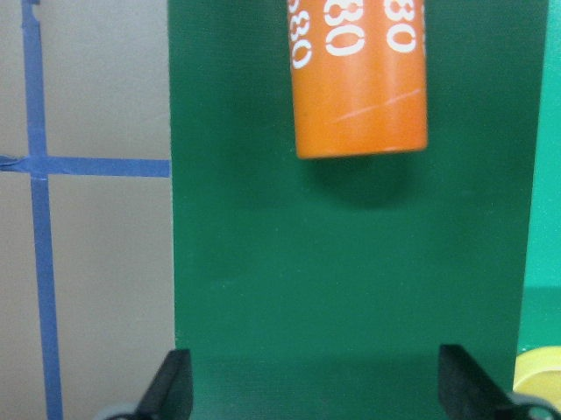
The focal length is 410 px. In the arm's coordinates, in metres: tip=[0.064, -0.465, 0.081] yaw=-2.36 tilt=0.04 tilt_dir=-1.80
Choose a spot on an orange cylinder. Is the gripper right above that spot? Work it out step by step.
Orange cylinder: at (357, 50)
Where the gripper would land: (308, 340)
Error right in the image ≈ 0.012 m
Error up in the image ≈ 0.109 m
Image right, in the arm's axes = (cos(yaw), sin(yaw)) = (cos(-2.36), sin(-2.36)) = (-0.710, -0.704)
Image up, in the arm's axes = (-sin(yaw), cos(yaw)) = (0.704, -0.710)
Move = error right × image right + error up × image up = 0.012 × (-0.710, -0.704) + 0.109 × (0.704, -0.710) = (0.068, -0.086) m
Target = tip + move = (0.064, -0.465) + (0.068, -0.086) = (0.132, -0.551) m
Length of the move = √(0.068² + (-0.086)²) = 0.110 m
Lined up (within 0.02 m)? 0.110 ≥ 0.02, so no
